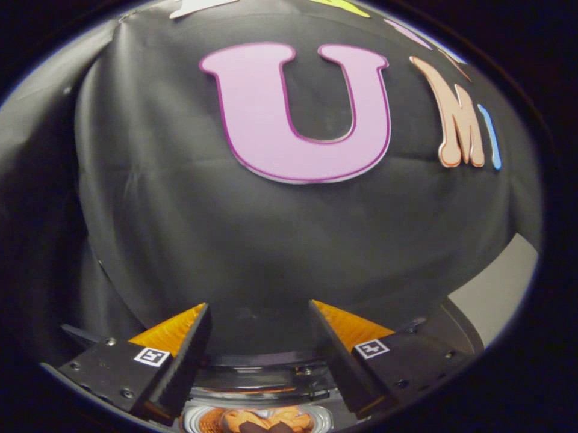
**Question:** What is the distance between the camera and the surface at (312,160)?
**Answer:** Approx. 29.8 centimetres.

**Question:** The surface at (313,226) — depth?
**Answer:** Approx. 34.4 centimetres.

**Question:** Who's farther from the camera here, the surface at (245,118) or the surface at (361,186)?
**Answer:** The surface at (361,186).

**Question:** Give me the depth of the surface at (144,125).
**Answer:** Approx. 22.1 centimetres.

